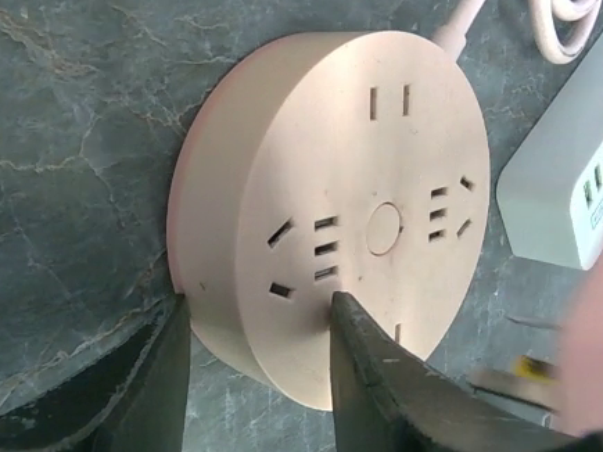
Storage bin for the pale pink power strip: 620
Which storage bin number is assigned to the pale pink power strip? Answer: The pale pink power strip is assigned to storage bin 620.
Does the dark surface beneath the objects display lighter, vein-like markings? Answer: Yes, it does.
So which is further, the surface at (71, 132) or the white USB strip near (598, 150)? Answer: the white USB strip near (598, 150)
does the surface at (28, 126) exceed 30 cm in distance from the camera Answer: no
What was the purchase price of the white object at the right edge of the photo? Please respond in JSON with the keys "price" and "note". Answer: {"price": null, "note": "The purchase price cannot be determined from the photo."}
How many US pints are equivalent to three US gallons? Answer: 24 US pints.
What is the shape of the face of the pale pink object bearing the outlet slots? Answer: The face of the pale pink object is round.
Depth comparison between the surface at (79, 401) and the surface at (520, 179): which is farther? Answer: the surface at (520, 179)
